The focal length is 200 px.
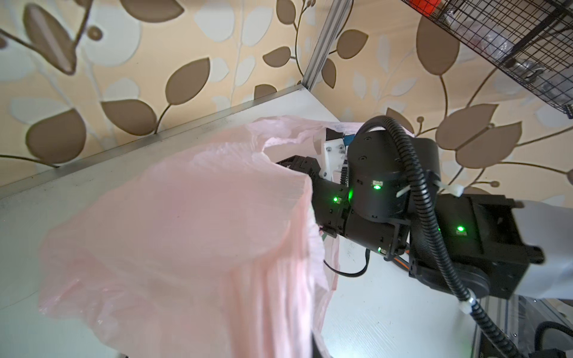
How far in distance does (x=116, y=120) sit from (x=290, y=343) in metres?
0.450

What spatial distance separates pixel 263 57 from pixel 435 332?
67.3cm

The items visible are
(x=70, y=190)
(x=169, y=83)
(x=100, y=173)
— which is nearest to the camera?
(x=70, y=190)

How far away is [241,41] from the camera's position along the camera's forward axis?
0.426 metres

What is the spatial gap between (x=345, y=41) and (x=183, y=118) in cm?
50.6

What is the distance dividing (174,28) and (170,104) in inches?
5.29

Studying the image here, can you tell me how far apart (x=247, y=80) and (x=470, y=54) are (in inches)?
20.09

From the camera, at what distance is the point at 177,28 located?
0.326 m

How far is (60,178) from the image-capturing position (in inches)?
12.59

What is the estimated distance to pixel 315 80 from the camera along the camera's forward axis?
0.707 m

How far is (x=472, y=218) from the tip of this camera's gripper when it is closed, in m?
0.173

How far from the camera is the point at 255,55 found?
480mm

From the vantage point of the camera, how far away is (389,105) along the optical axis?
1.939ft

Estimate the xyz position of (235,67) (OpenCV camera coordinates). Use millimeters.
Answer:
(-118, -241, 463)

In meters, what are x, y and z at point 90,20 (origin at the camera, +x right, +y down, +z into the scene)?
(-0.247, -0.187, 0.251)

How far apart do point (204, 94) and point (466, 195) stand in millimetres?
484

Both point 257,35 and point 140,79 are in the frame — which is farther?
point 257,35

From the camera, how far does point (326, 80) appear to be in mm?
692

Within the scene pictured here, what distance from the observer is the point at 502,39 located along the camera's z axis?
31.4cm

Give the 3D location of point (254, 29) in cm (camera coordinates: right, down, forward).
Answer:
(-6.8, -30.1, 42.8)

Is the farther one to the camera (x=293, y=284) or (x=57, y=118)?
(x=57, y=118)

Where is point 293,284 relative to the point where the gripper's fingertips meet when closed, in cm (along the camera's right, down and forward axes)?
(0.6, 3.0, 6.8)

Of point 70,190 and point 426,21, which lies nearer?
point 70,190

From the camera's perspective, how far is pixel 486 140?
480mm

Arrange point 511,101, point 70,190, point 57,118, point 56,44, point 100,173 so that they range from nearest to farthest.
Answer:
point 56,44 < point 57,118 < point 70,190 < point 100,173 < point 511,101

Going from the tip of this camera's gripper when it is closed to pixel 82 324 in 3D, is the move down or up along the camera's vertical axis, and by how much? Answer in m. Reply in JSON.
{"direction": "down", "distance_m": 0.119}

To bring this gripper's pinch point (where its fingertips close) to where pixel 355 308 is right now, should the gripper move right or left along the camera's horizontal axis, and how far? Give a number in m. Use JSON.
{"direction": "right", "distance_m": 0.127}
